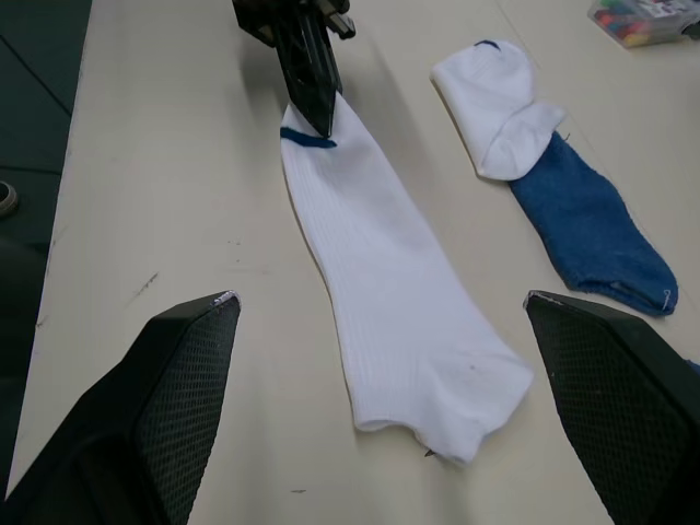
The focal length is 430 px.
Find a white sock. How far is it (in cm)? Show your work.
Pixel: (429, 366)
Endpoints: (283, 161), (477, 449)
Size in pixels = √((477 − 283)² + (449 − 161)²) = 347 px
Actual size ≈ 18.8 cm
Depth = focal length × actual size / size in pixels = 430 × 18.8 / 347 = 23.3 cm
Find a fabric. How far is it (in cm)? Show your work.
Pixel: (598, 252)
Endpoints: (539, 160), (641, 311)
Size in pixels = √((641 − 539)² + (311 − 160)²) = 182 px
Actual size ≈ 12.6 cm
Depth = focal length × actual size / size in pixels = 430 × 12.6 / 182 = 29.8 cm
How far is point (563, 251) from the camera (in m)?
0.273
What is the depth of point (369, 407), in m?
0.195
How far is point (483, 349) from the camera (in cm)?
22.7
